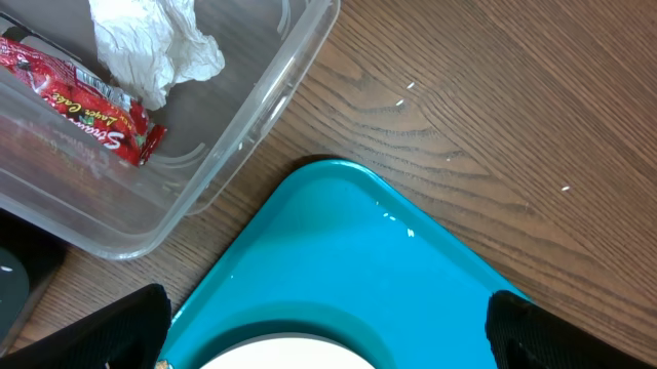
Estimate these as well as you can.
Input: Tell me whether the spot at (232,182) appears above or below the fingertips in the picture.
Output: above
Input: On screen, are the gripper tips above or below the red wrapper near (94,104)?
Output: below
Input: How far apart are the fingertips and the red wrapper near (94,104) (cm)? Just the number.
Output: 18.4
